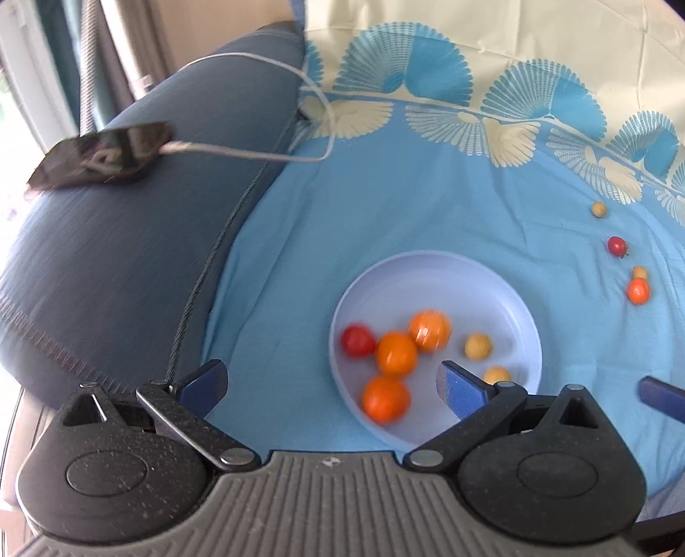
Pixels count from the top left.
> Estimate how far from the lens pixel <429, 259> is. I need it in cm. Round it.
32 centimeters
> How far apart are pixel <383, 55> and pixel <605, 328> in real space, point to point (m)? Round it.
0.56 meters
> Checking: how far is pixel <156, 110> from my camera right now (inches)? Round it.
11 inches
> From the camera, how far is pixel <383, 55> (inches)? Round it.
19 inches
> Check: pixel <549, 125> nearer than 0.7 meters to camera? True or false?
True
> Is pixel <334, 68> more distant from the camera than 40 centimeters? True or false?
True
